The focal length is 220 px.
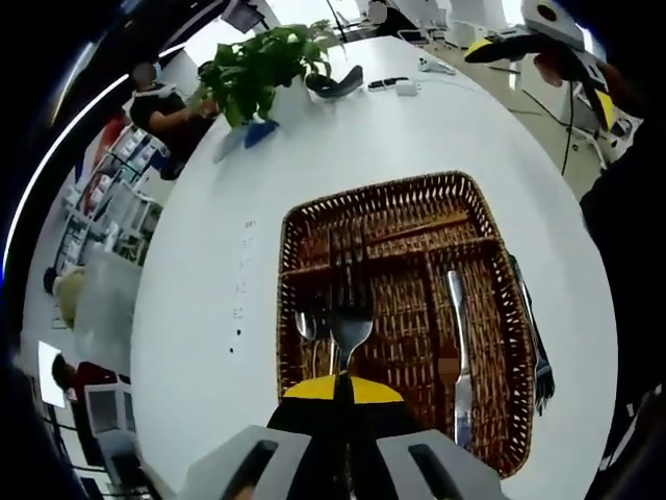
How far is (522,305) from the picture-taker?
156 mm

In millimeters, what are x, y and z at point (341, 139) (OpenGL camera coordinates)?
(-7, 266, -392)

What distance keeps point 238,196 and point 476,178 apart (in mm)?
467

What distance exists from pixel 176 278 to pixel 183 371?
226mm

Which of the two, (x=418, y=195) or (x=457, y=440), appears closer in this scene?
(x=457, y=440)

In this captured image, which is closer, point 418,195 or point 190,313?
point 418,195

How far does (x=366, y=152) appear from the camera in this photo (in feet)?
1.162

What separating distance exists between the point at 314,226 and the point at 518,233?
0.946ft

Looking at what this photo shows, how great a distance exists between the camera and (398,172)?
316 millimetres

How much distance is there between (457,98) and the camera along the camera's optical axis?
1.156ft

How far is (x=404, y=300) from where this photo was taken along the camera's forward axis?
23.7cm

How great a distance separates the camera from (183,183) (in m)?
0.635

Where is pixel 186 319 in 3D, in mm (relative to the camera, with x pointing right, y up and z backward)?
(-325, -101, -357)

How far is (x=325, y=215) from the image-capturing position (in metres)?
0.297

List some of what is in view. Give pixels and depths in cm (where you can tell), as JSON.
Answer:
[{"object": "white table", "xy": [198, 313], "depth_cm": 35.0}, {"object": "knife", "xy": [464, 396], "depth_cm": 17.8}, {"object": "wicker tray", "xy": [312, 234], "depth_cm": 30.8}, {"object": "spoon", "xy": [306, 325], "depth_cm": 25.1}, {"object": "fork", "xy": [350, 331], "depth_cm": 13.0}, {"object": "potted plant", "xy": [260, 68]}]

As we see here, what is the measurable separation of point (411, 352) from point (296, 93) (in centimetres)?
61.0

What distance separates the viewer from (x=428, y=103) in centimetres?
36.7

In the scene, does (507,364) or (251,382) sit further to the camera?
(251,382)
